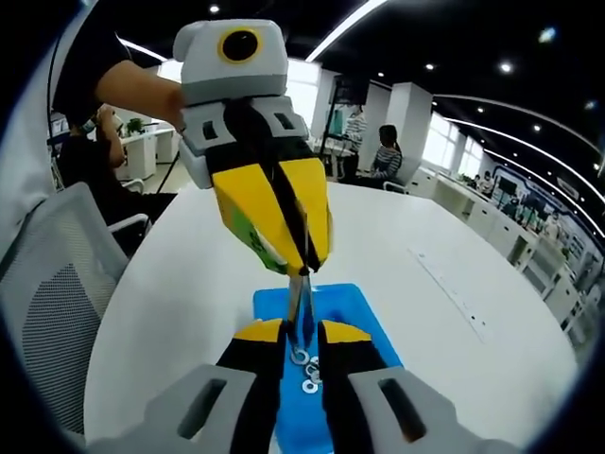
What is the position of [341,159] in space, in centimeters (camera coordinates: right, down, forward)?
(46.5, -87.4, 229.3)

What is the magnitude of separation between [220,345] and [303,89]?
15.097 feet

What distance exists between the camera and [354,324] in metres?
0.21

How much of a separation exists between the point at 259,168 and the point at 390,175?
87.82 inches

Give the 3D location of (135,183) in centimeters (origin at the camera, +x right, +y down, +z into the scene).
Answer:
(-98.1, -27.5, 83.5)

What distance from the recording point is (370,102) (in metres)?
3.82

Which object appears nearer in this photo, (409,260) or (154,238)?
(154,238)

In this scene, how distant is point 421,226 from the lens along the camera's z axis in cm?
58.1

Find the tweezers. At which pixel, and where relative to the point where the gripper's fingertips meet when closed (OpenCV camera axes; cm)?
[302,301], offset (-0.4, -3.1, -4.1)

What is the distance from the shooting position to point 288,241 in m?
0.07

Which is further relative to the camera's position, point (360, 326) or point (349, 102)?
point (349, 102)

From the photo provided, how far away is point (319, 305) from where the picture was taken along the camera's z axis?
0.23m

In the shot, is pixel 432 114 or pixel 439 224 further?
pixel 432 114

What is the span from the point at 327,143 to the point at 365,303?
2226 mm

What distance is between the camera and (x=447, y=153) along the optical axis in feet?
14.10

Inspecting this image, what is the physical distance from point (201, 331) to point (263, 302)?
86mm

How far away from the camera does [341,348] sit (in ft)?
0.26

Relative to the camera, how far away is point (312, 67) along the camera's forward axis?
3265 mm
